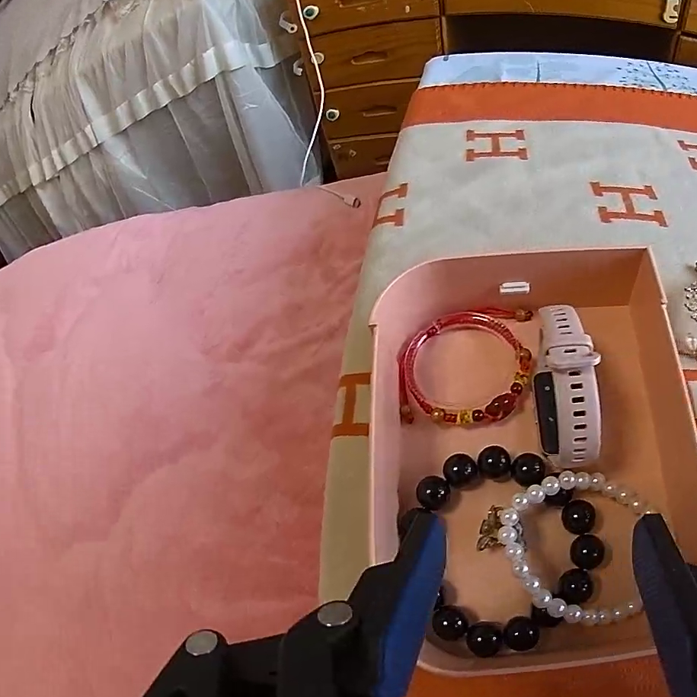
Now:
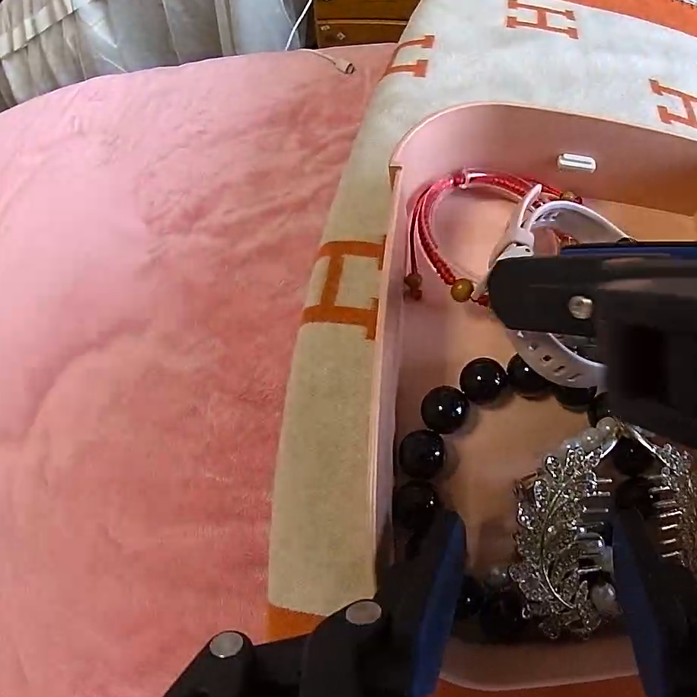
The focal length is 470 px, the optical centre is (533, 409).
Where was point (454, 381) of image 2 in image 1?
[439, 472]
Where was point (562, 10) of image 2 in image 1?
[513, 131]
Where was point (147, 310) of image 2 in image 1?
[212, 427]
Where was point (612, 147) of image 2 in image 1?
[542, 269]
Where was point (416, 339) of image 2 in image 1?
[411, 447]
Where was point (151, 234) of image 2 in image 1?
[209, 362]
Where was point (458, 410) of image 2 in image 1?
[442, 492]
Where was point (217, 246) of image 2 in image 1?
[265, 372]
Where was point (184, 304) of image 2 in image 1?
[243, 422]
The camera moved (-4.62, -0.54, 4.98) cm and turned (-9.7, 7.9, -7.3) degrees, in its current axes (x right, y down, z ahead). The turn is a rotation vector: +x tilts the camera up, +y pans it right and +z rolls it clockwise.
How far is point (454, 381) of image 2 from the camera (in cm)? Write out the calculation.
In image 1: (439, 472)
Lens distortion: small
Without the rotation = (439, 472) rotated by (9.7, -7.9, 7.3) degrees = (368, 376)
Disparity in x = 368 − 454 = -86 px
Pixels from centre = 368 − 533 = -165 px
Depth = (focal length × move right − pixels from centre × move ahead) ÷ disparity = (470 × (-4.62) − (-165) × 4.98) ÷ (-86) = (-2171.4 − (-821.7)) ÷ (-86) = -1349.7 ÷ (-86) = 15.7 cm
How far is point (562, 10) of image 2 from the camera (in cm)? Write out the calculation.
In image 1: (513, 131)
Lens distortion: too large to triangulate
Depth by eye ≈ 23.2 cm
